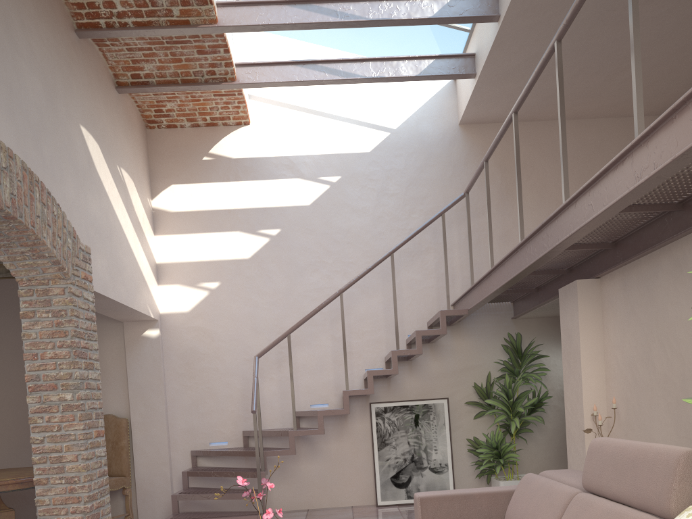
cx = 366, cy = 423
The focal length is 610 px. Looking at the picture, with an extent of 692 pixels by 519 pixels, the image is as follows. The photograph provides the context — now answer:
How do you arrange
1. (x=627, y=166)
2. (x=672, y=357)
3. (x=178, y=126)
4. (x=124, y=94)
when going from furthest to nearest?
(x=178, y=126)
(x=124, y=94)
(x=672, y=357)
(x=627, y=166)

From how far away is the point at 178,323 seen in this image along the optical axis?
22.6 ft

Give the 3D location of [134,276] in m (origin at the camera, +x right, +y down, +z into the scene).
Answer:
(-2.30, -1.45, 6.08)

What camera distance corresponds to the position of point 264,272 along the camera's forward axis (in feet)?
22.7

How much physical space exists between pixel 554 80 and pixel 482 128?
1.04 metres

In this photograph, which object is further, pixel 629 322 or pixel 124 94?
pixel 124 94

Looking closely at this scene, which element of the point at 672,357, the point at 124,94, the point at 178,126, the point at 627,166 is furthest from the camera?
the point at 178,126

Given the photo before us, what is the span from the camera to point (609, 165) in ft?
9.45

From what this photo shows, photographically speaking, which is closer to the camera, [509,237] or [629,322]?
[629,322]

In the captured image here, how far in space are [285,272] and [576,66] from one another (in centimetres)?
355

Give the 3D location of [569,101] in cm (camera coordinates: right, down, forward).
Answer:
(217, -345, 655)

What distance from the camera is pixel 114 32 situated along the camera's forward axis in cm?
501

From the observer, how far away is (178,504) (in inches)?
238

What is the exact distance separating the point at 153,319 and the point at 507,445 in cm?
404

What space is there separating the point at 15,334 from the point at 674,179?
6.62m

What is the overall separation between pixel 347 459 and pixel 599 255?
11.5ft

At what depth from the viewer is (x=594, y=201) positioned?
3.13 m

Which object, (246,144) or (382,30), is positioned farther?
(246,144)

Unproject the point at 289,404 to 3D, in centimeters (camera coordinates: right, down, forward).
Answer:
(-88, -21, 698)

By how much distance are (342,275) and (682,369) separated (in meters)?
4.15

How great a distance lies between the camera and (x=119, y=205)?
578cm

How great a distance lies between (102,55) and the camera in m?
5.54

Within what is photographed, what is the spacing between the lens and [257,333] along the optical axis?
273 inches
